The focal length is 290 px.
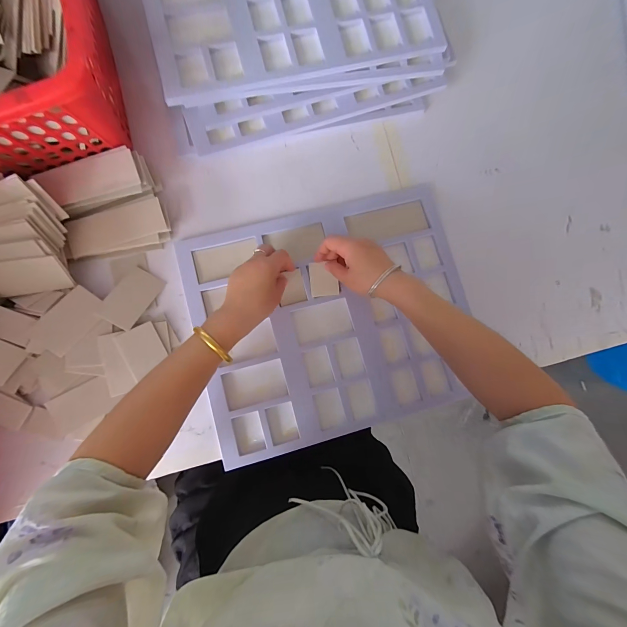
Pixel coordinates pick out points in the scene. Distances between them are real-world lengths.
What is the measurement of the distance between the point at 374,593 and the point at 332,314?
31.6cm

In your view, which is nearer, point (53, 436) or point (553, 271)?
point (53, 436)

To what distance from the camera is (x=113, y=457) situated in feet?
0.863

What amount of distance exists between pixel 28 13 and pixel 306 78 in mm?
354

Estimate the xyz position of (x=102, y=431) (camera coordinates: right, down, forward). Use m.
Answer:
(-0.192, 0.108, 0.267)

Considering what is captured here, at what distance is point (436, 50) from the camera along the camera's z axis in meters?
0.445

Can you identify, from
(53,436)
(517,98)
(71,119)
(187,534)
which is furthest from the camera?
(517,98)

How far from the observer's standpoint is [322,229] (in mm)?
474

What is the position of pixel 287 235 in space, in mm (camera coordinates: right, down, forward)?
(-41, -127, 470)

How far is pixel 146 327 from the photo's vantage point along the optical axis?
43.5 centimetres

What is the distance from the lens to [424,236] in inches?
18.82

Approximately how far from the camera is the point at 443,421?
112.6 cm

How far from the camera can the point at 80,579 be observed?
0.670 ft

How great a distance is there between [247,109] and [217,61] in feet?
0.221

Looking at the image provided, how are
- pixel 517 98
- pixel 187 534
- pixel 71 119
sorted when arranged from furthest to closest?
pixel 517 98 > pixel 187 534 > pixel 71 119

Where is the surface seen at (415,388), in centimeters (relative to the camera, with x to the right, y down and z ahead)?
(15.9, 11.6, 44.6)

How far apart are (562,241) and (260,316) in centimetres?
53.5

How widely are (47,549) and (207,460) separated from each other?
0.228 metres

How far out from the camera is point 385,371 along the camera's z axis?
44.7cm

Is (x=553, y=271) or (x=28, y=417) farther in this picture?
(x=553, y=271)

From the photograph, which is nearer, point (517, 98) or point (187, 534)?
point (187, 534)

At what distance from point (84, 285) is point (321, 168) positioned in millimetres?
410

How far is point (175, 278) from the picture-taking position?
0.450 meters
